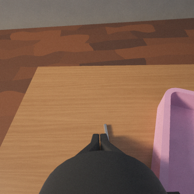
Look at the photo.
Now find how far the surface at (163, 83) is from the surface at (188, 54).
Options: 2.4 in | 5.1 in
5.1 in

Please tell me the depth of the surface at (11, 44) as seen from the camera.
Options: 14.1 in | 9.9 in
14.1 in

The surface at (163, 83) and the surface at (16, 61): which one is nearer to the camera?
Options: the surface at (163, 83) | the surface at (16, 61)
the surface at (163, 83)

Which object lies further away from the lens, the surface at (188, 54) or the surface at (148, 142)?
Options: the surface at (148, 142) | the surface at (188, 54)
the surface at (188, 54)

